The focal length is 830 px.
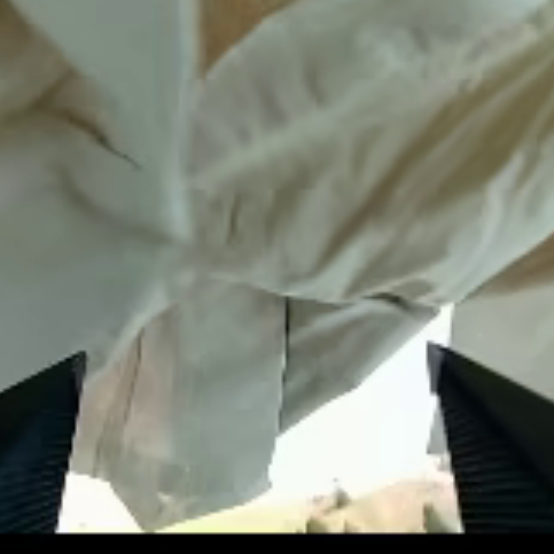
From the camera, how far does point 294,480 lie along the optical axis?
0.506 meters

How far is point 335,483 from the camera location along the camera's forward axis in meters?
0.515

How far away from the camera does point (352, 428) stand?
52.4 centimetres

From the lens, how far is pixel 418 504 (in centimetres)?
52.6

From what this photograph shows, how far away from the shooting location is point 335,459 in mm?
519
